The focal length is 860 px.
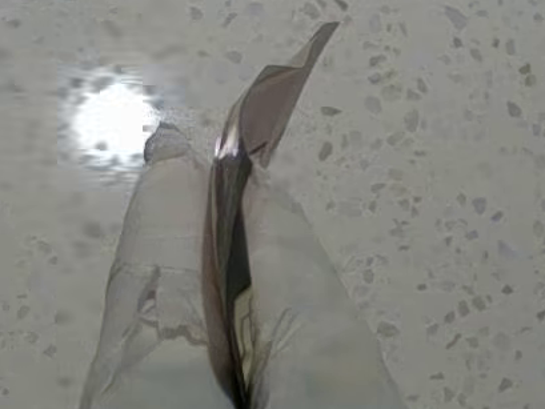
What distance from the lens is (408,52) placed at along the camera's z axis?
21.2 centimetres

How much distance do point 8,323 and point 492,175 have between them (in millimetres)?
115

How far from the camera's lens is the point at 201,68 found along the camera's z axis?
202 mm

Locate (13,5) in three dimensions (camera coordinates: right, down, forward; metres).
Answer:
(-0.060, -0.046, 0.198)

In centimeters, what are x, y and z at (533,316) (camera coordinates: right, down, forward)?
(5.8, 2.6, 20.4)

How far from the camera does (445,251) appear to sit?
20.4cm

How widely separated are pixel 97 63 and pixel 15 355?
6.9cm

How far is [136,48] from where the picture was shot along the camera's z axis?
0.658ft

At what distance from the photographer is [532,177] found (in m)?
0.21

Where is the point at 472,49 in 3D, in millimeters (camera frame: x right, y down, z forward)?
(46, -36, 215)

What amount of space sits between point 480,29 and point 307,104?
46 millimetres

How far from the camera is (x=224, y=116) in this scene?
0.20 m

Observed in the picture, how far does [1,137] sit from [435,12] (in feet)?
0.35

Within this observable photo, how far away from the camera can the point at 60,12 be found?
19.9 cm

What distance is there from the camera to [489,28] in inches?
8.52

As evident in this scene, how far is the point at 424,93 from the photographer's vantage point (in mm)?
210
